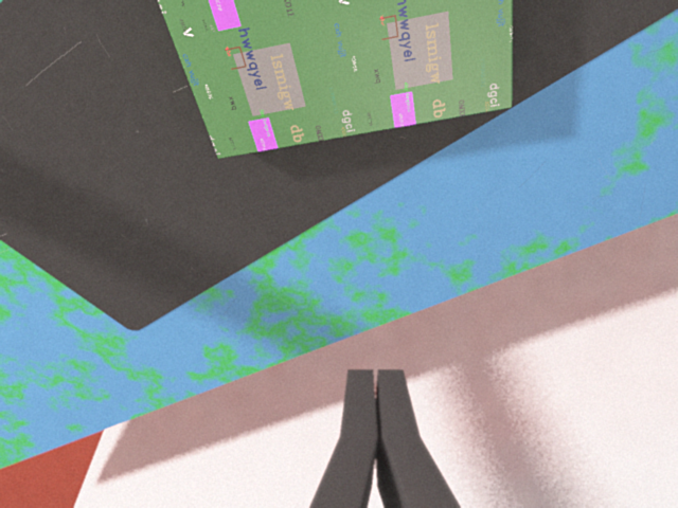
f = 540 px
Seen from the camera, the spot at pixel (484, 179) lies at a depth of 16 inches.
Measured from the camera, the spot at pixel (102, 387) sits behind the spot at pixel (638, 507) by 4 inches.
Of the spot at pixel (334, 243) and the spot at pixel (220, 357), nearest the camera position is the spot at pixel (334, 243).
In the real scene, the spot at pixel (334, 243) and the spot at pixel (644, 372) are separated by 15 inches, point to point.
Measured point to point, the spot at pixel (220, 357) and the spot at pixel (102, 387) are 6 inches apart.
